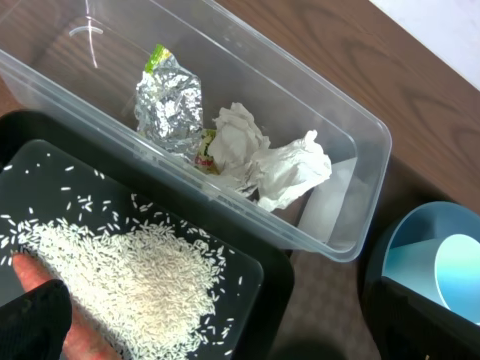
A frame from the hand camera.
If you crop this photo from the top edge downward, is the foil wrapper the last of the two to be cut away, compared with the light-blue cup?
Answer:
no
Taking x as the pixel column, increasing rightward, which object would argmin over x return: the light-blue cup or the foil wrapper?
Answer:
the foil wrapper
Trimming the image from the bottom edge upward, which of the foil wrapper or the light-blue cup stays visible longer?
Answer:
the foil wrapper
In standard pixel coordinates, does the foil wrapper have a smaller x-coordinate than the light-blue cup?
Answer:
yes
